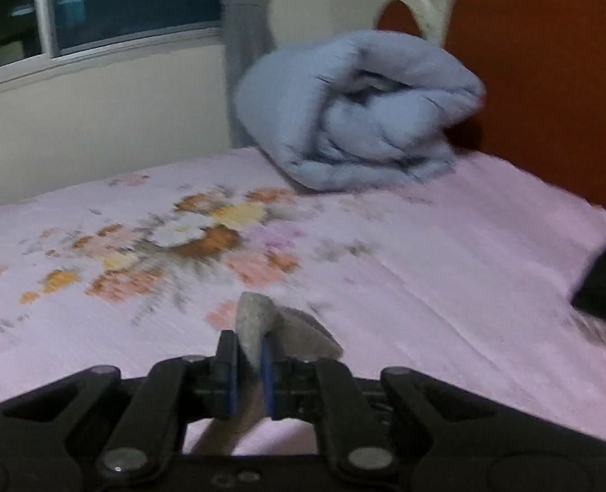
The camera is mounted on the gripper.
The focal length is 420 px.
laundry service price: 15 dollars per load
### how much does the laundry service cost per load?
15 dollars

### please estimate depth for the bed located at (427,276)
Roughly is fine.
22 in from the camera.

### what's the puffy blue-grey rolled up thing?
it looks like a rolled-up comforter or quilt.

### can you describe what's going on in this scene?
a black gripper is holding a piece of greyish-beige cloth over a bed with a pink floral sheet. a bulky blue-grey quilt is bundled up at the far side, near a window and a grey curtain. there's also a reddish-brown wooden surface on the right.

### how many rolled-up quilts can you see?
just one

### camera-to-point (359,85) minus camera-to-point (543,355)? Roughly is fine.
Just about 15 in.

